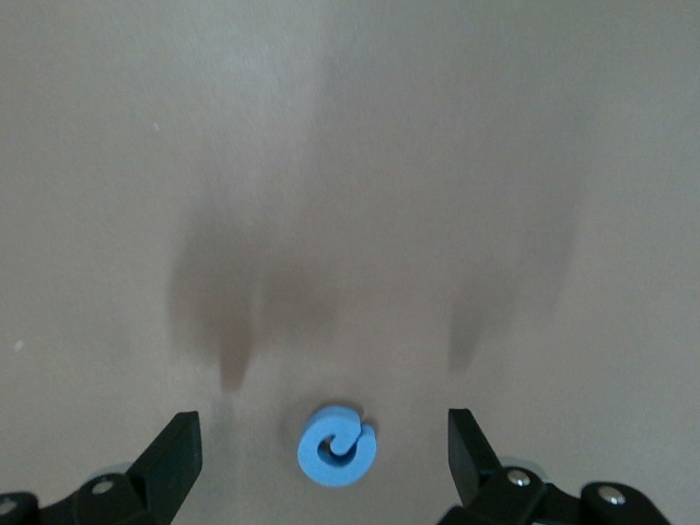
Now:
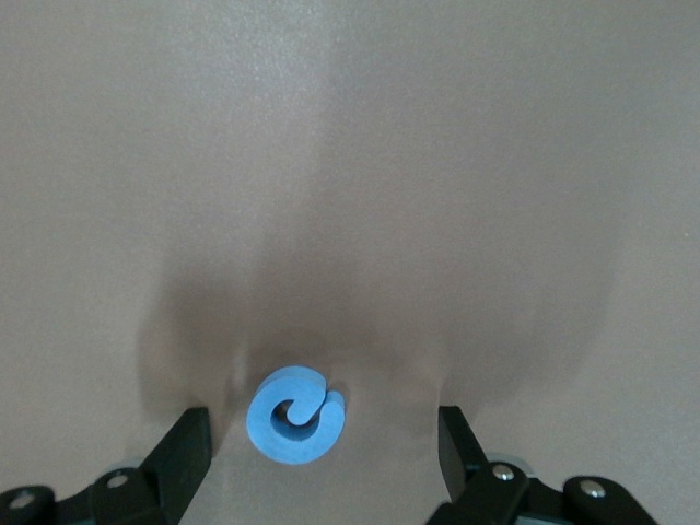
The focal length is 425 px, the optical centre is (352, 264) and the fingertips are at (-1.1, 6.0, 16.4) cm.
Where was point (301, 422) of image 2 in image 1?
[342, 452]
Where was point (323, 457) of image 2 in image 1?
[359, 479]
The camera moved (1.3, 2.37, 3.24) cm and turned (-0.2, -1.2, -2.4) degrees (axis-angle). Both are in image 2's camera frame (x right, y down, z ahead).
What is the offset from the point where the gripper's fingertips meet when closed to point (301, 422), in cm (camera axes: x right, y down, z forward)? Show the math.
In image 1: (342, 452)
Lens distortion: small
Without the rotation = (342, 452) rotated by (0.2, 1.2, 2.4) degrees = (343, 450)
Parallax in x = 343 − 301 = 42 px
Pixels from centre = 343 − 352 = -9 px
Depth = (focal length × move right − pixels from centre × move ahead) / parallax = (425 × 1.3 − (-9) × 3.24) / 42 = (552.5 − (-29.16)) / 42 = 581.66 / 42 = 13.8 cm
Right of the camera = (x − centre x) × depth / focal length = (301 − 352) × 13.8 / 425 = -1.7 cm
Down from the camera = (y − centre y) × depth / focal length = (422 − 264) × 13.8 / 425 = 5.1 cm
From the fingertips = (right, down, depth) − fingertips = (-1.7, 5.1, 13.8) − (-1.1, 6.0, 16.4) = (-0.6, -0.9, -2.6) cm
Between the fingers? maybe
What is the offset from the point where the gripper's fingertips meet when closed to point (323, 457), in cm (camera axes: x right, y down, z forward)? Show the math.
In image 1: (359, 479)
Lens distortion: small
Without the rotation = (359, 479) rotated by (0.2, 1.2, 2.4) degrees = (359, 478)
Parallax in x = 359 − 323 = 36 px
Pixels from centre = 359 − 352 = 7 px
Depth = (focal length × move right − pixels from centre × move ahead) / parallax = (425 × 1.3 − 7 × 3.24) / 36 = (552.5 − 22.68) / 36 = 529.82 / 36 = 14.7 cm
Right of the camera = (x − centre x) × depth / focal length = (323 − 352) × 14.7 / 425 = -1.0 cm
Down from the camera = (y − centre y) × depth / focal length = (457 − 264) × 14.7 / 425 = 6.7 cm
From the fingertips = (right, down, depth) − fingertips = (-1.0, 6.7, 14.7) − (-1.1, 6.0, 16.4) = (0.1, 0.7, -1.7) cm
Between the fingers? yes
